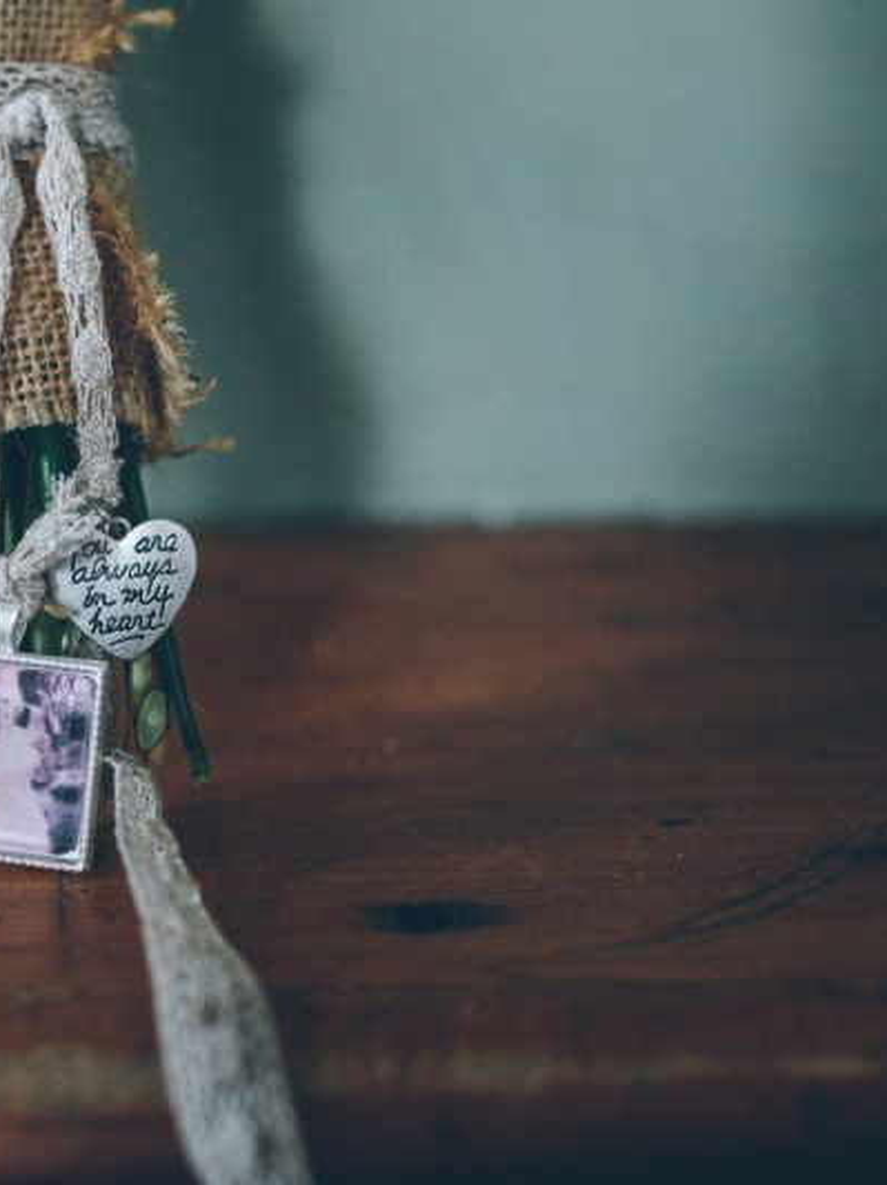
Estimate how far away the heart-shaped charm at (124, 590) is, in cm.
28.5
